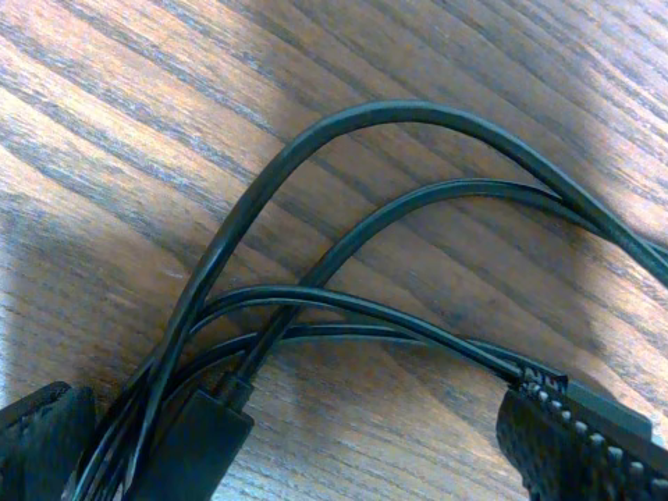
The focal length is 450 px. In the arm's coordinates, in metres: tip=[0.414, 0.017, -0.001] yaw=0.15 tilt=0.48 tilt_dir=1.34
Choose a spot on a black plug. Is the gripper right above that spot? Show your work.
Black plug: pixel (203, 432)
Spot straight below the gripper: (285, 394)
Error right in the image ≈ -0.019 m
Error up in the image ≈ -0.003 m
Image right, in the arm's axes = (cos(yaw), sin(yaw)) = (cos(0.15), sin(0.15)) = (0.989, 0.149)
Image up, in the arm's axes = (-sin(yaw), cos(yaw)) = (-0.149, 0.989)
Move = error right × image right + error up × image up = -0.019 × (0.989, 0.149) + (-0.003) × (-0.149, 0.989) = (-0.018, -0.006) m
Target = tip + move = (0.414, 0.017) + (-0.018, -0.006) = (0.396, 0.011) m
Length of the move = √((-0.018)² + (-0.006)²) = 0.019 m
Lined up (within 0.02 m)? 0.019 < 0.02, so yes
